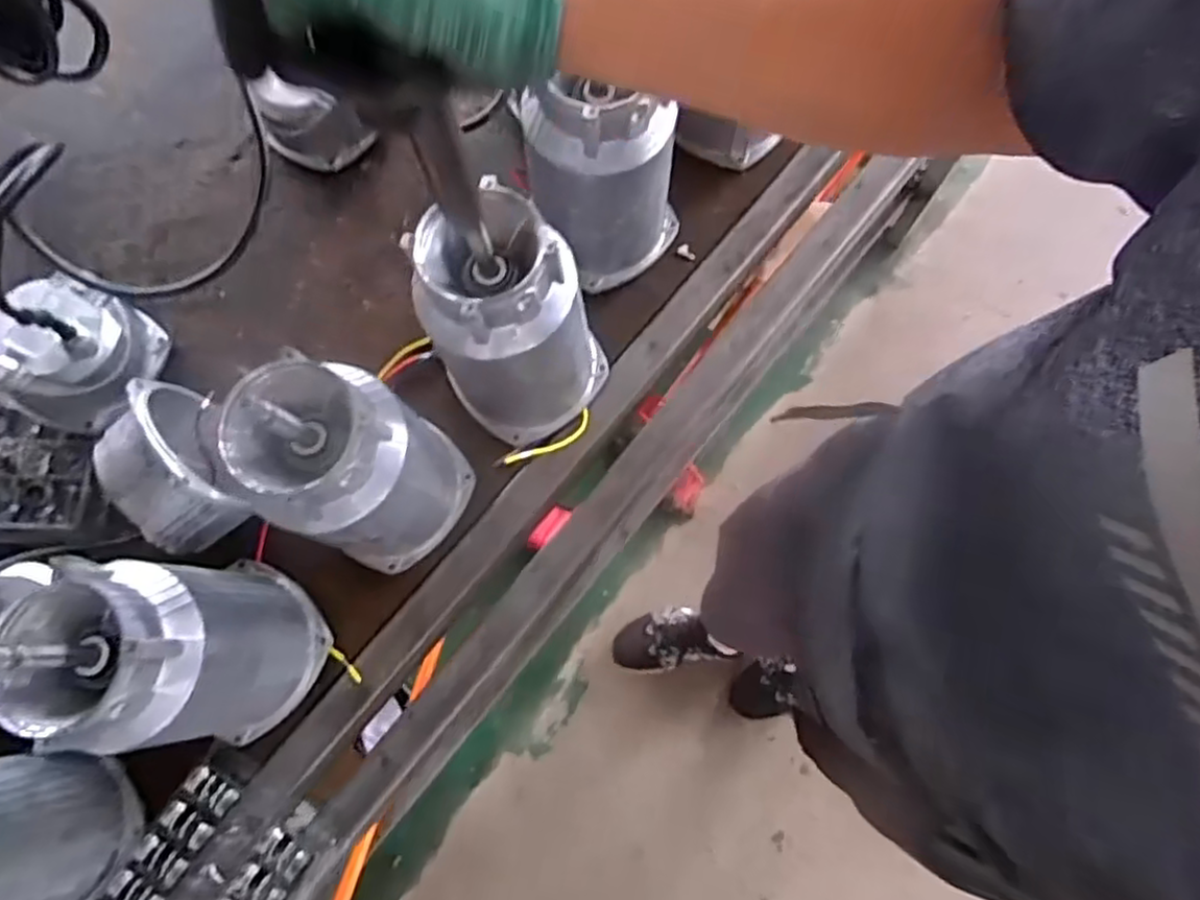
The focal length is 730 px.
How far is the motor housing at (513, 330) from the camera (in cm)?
58.9
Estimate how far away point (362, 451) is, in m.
0.506
